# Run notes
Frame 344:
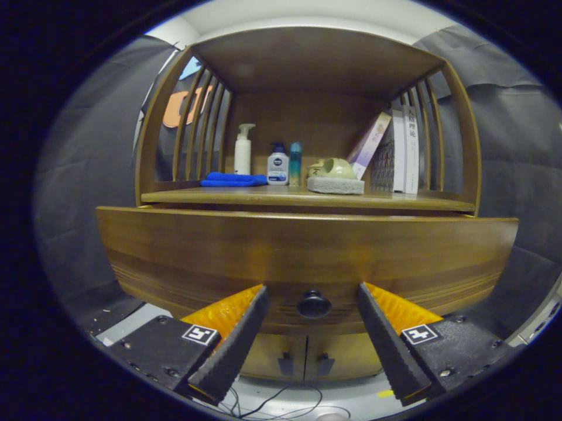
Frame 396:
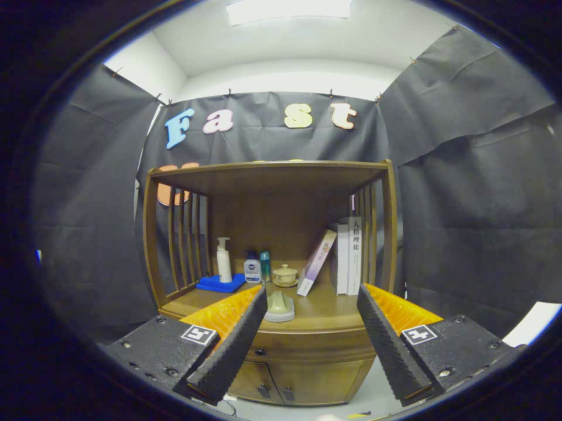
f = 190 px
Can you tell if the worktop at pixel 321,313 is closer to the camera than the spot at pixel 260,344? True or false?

False

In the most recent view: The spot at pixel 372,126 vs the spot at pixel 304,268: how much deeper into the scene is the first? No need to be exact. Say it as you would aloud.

Five hundred eighty-six millimetres

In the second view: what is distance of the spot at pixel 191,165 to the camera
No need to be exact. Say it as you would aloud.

One thousand one hundred twenty-two millimetres

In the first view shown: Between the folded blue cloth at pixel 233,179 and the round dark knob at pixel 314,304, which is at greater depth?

The folded blue cloth

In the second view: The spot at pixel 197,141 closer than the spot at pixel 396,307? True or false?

False

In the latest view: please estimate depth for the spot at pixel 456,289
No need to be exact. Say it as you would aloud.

Four hundred seventy-one millimetres

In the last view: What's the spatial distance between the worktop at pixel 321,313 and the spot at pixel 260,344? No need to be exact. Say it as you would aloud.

One hundred seventy-five millimetres

